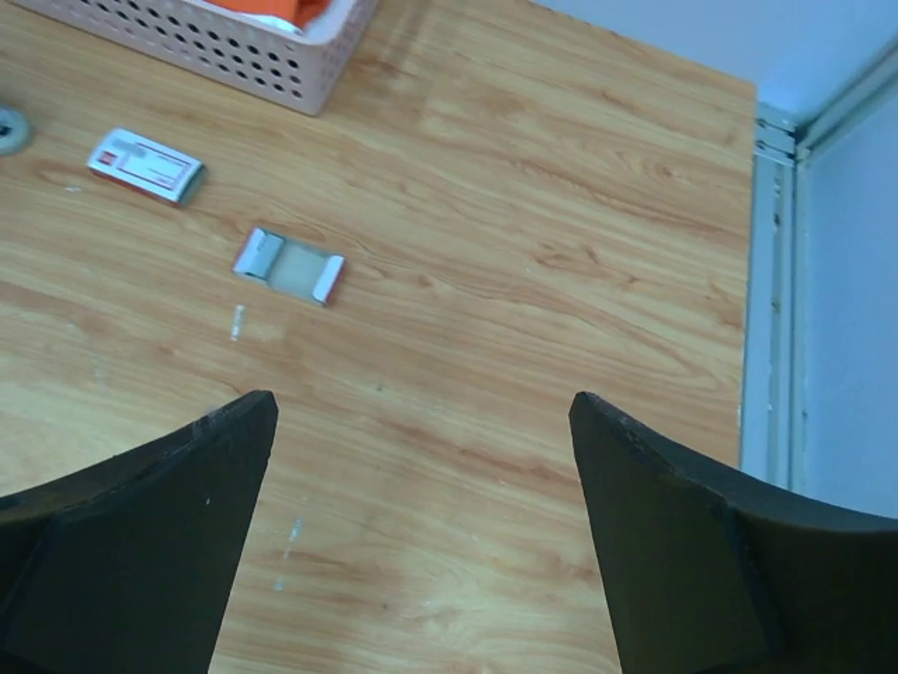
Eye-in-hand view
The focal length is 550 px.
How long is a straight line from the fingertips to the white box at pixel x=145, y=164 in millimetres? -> 348 mm.
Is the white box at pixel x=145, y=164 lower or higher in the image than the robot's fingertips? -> Higher.
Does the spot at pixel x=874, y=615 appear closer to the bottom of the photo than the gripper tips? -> Yes.
